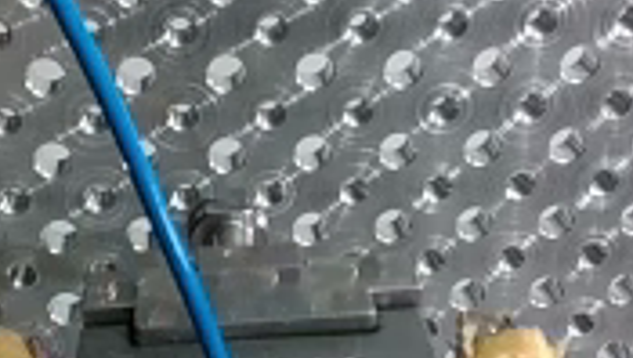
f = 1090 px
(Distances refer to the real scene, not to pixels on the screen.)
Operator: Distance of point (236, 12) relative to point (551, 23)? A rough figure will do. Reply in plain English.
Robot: The distance of point (551, 23) from point (236, 12) is about 7 cm.
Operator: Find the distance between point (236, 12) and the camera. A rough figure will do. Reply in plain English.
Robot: Point (236, 12) is at a depth of 24 cm.
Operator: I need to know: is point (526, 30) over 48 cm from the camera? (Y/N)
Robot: N.
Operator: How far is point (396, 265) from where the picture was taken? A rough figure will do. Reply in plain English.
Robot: The photo places point (396, 265) at a depth of 27 cm.
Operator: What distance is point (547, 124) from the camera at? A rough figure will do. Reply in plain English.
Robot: From the lens, point (547, 124) is about 26 cm away.
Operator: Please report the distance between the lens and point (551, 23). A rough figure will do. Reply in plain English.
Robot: Along the camera's viewing axis, point (551, 23) is 25 cm out.
